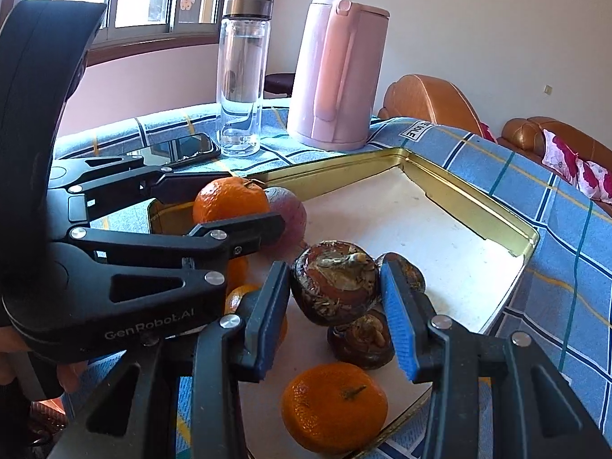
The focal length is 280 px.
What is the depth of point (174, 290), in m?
0.07
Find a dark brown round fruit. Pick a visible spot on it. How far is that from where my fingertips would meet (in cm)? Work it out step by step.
Where the fingertips would meet: pixel (335, 273), depth ≈ 12.9 cm
Dark brown round fruit: pixel (335, 288), depth ≈ 10.9 cm
Forward = object depth - fingertip depth = 10.9 - 12.9 = -2.0 cm
Right of the fingertips ≈ 0.0 cm
Down from the fingertips ≈ 0.1 cm
Distance = √(forward² + right² + down²) = √((-2.0)² + 0.0² + 0.1²) = 2.0 cm
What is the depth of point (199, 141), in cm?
35.3
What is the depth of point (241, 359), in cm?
6.4
